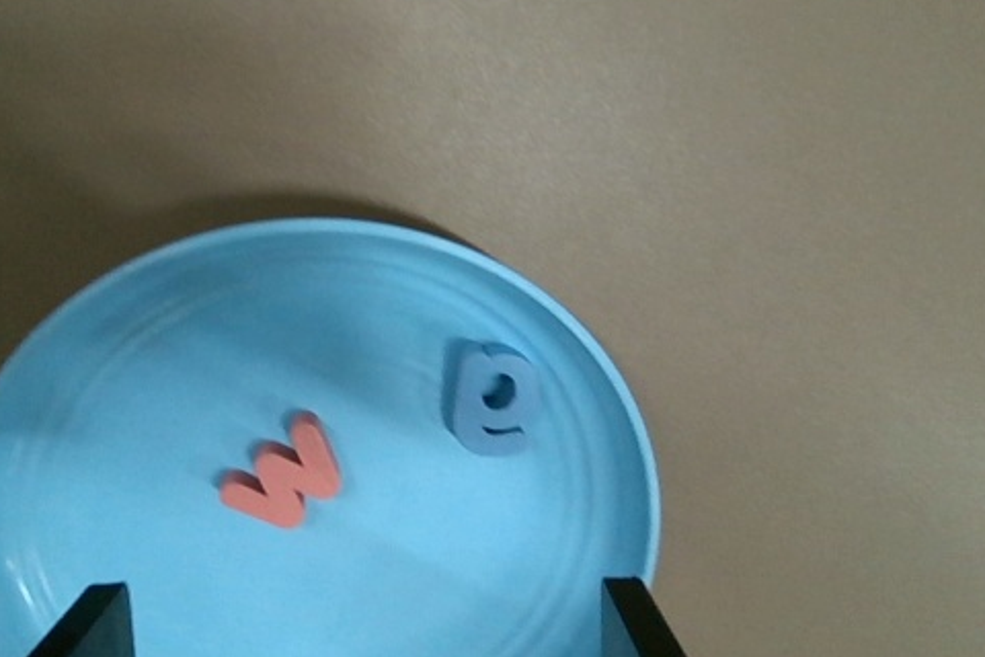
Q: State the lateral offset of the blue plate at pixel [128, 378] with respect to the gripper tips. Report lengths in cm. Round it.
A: left by 7 cm
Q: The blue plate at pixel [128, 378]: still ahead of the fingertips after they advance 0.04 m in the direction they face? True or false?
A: true
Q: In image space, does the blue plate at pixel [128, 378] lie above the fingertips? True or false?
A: true
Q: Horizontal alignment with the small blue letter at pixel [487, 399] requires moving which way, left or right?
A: right
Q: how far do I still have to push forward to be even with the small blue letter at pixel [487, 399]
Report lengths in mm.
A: 70 mm
